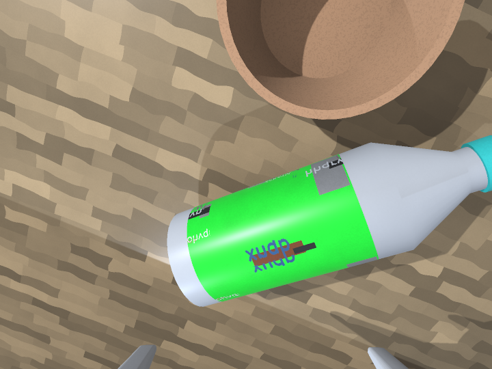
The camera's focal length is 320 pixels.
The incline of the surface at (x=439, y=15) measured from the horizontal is 78 degrees.
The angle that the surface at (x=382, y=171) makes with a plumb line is 40 degrees.
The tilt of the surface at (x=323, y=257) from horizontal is 11 degrees.
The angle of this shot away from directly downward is 24 degrees.
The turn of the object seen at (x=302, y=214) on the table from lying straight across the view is 24 degrees.
